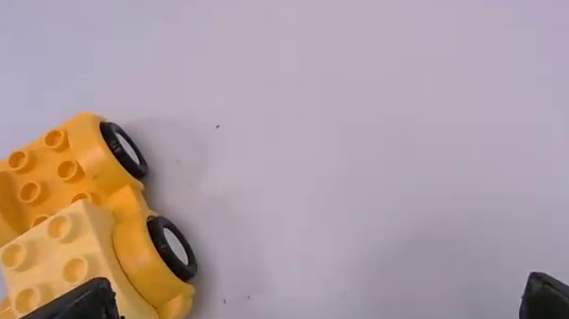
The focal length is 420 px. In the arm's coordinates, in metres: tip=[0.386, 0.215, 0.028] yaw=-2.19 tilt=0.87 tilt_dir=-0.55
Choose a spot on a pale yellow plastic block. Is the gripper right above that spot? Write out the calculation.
Pale yellow plastic block: at (66, 250)
Spot straight below the gripper: (335, 311)
Offset right in the image ≈ -0.084 m
Offset up in the image ≈ 0.018 m
Image right, in the arm's axes = (cos(yaw), sin(yaw)) = (cos(-2.19), sin(-2.19)) = (-0.580, -0.814)
Image up, in the arm's axes = (-sin(yaw), cos(yaw)) = (0.814, -0.580)
Move = offset right × image right + offset up × image up = -0.084 × (-0.580, -0.814) + 0.018 × (0.814, -0.580) = (0.063, 0.058) m
Goal = tip + move = (0.386, 0.215) + (0.063, 0.058) = (0.449, 0.273) m
Length of the move = √(0.063² + 0.058²) = 0.086 m
Lined up (within 0.02 m)? 0.086 ≥ 0.02, so no
